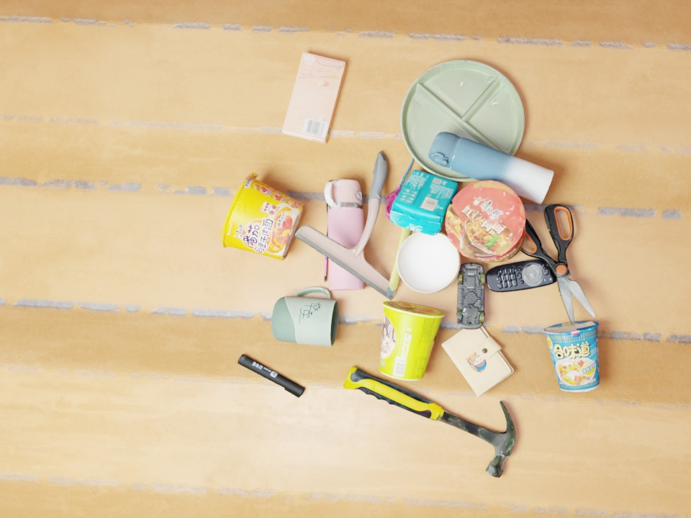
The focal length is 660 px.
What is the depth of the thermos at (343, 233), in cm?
118.4
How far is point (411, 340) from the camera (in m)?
1.106
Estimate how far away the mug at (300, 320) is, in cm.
118.2
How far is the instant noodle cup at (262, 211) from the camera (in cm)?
116.8
